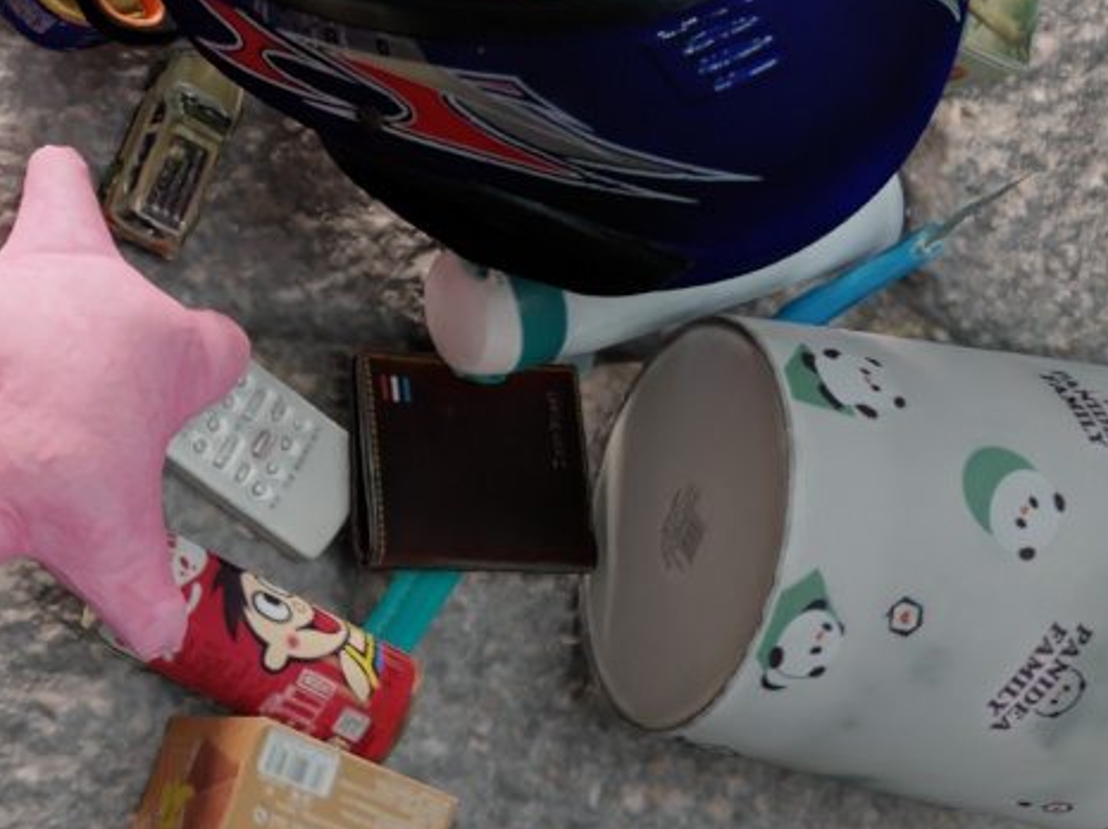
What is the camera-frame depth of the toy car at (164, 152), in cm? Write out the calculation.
Edge pixels: (209, 63), (130, 245)
Physical size across the line of sight ≈ 8.3 cm
Size in pixels = √((209 − 130)² + (245 − 63)²) = 198 px
Focal length ≈ 2190 px
Depth = focal length × physical size / size in pixels = 2190 × 8.3 / 198 = 91.8 cm
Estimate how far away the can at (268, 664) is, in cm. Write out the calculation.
Edge pixels: (172, 571), (415, 692)
Physical size across the line of sight ≈ 11.0 cm
Size in pixels = √((415 − 172)² + (692 − 571)²) = 271 px
Depth = focal length × physical size / size in pixels = 2190 × 11.0 / 271 = 88.9 cm
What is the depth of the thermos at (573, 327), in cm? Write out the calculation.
Edge pixels: (423, 313), (904, 233)
Physical size across the line of sight ≈ 21.5 cm
Size in pixels = √((904 − 423)² + (313 − 233)²) = 488 px
Depth = focal length × physical size / size in pixels = 2190 × 21.5 / 488 = 96.5 cm
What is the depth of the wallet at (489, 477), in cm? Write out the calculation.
Edge pixels: (353, 468), (590, 468)
Physical size across the line of sight ≈ 10.4 cm
Size in pixels = 590 − 353 = 237 px
Depth = focal length × physical size / size in pixels = 2190 × 10.4 / 237 = 96.1 cm
